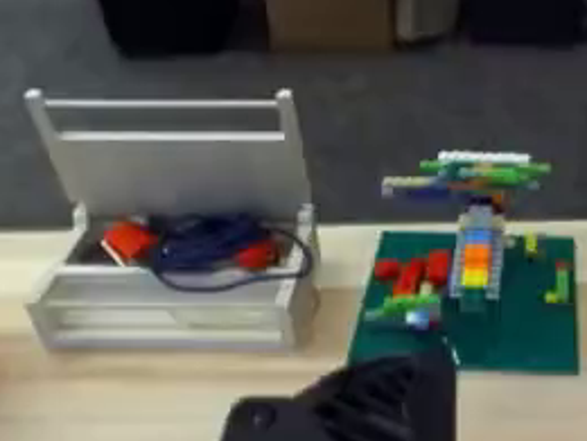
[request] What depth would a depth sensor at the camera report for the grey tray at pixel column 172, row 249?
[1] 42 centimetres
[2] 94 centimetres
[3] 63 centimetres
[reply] [3] 63 centimetres
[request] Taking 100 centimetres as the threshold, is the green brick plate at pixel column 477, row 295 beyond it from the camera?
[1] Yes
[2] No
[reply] [2] No
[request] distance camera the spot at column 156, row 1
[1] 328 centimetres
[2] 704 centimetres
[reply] [1] 328 centimetres
